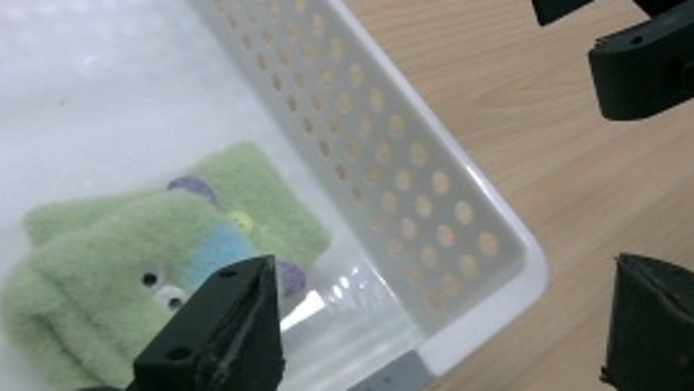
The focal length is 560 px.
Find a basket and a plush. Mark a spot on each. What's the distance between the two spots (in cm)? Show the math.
Basket: at (73, 63), depth ≈ 26.9 cm
Plush: at (129, 248), depth ≈ 17.3 cm
Gap across the image ≈ 11.8 cm
Depth gap = 26.9 - 17.3 = 9.6 cm
Total distance = √(gap across the image² + depth gap²) = √(11.8² + 9.6²) = 15.2 cm
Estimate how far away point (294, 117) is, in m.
0.276
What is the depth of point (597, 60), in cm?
14.6
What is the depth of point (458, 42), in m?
0.392
